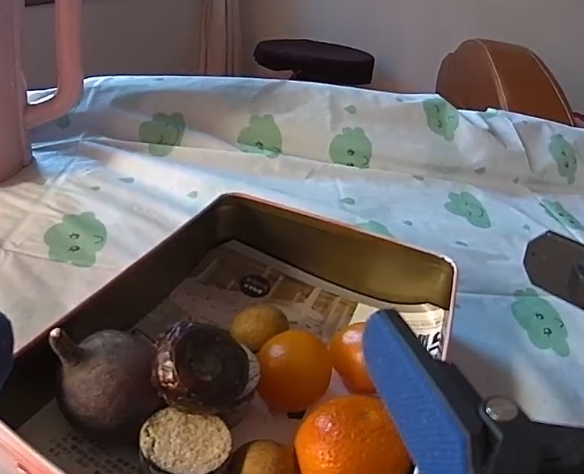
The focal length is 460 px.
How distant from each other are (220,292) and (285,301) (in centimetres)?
3.9

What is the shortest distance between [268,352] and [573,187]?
1.551 feet

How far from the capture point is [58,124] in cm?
41.4

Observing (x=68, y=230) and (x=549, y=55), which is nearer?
(x=68, y=230)

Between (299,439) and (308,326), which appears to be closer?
(299,439)

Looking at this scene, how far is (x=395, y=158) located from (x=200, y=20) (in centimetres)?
209.8

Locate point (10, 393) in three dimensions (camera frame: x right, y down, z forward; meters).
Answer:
(-0.104, 0.064, 0.146)

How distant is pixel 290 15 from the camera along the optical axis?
2400mm

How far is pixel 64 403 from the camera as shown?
6.00 inches

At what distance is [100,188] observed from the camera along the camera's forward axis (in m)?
0.352

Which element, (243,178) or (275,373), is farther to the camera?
(243,178)

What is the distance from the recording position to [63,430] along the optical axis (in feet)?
0.550

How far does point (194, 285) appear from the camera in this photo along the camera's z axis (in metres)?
0.269

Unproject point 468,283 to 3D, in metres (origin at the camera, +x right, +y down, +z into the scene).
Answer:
(0.128, 0.035, 0.312)

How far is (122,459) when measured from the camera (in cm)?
16.6

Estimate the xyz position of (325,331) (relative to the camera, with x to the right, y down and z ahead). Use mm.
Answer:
(20, 53, 256)

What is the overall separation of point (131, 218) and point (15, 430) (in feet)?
0.629

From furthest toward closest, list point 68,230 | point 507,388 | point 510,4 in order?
point 510,4 > point 68,230 > point 507,388

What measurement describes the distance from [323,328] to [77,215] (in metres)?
0.197

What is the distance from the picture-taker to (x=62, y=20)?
32.7cm

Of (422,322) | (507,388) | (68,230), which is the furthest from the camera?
(68,230)

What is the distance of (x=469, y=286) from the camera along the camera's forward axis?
1.010ft

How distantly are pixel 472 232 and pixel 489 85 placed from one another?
1.244 meters
